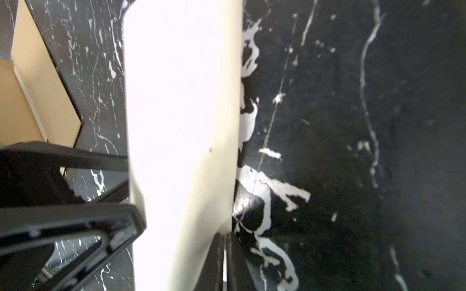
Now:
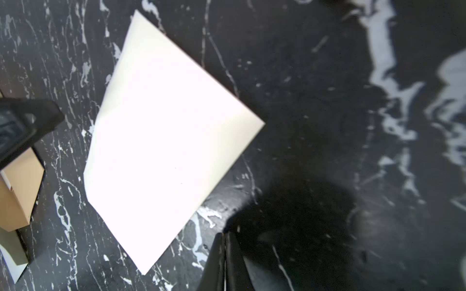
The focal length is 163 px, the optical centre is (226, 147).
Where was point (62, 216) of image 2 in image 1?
[96, 175]
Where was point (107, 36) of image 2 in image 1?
out of view
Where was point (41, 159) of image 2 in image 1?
[78, 112]
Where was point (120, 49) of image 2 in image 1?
out of view
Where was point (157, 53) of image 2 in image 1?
out of view
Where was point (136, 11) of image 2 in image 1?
out of view
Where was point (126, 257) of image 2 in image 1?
hidden
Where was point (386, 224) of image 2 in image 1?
out of view
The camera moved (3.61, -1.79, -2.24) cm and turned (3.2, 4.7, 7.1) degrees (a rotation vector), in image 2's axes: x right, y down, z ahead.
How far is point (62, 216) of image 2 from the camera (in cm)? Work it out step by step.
Same point in image 1: (96, 175)
Lens distortion: small
Without the rotation = (96, 175) rotated by (-3.2, -4.7, -7.1) degrees = (76, 205)
Disparity in x = 76 - 62 = 14 px
Pixels from centre = 76 - 226 = -150 px
Depth = (focal length * move right - pixels from centre * move ahead) / disparity = (163 * 3.61 - (-150) * (-2.24)) / 14 = (588.43 - 336) / 14 = 252.43 / 14 = 18.0 cm
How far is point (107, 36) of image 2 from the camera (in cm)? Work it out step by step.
Same point in image 1: out of view, so can't triangulate
Estimated depth ≈ 11.9 cm
